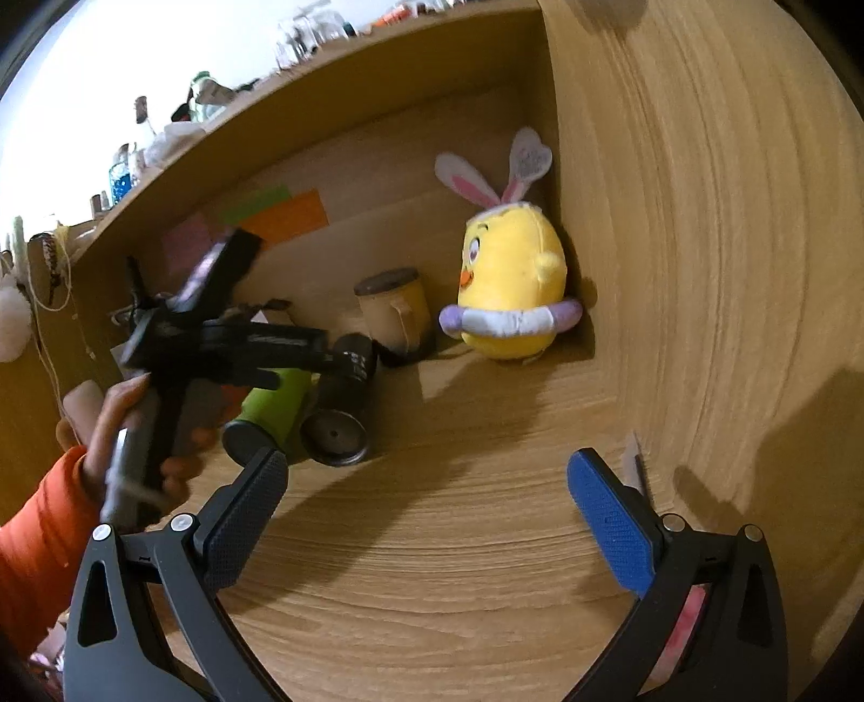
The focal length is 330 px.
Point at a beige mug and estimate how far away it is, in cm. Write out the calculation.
Position in the image: (391, 298)
Opposite edges: (367, 327), (427, 306)
Span in the image = sqrt((427 - 367)^2 + (327 - 306)^2) = 64 px
Real span ≈ 8.4 cm
Depth = focal length * real span / span in the image = 330 * 8.4 / 64 = 43.3 cm
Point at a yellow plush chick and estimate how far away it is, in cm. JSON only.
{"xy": [514, 267], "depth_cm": 31.1}
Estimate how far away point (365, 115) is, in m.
0.350
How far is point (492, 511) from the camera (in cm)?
20.9
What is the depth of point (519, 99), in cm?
33.6
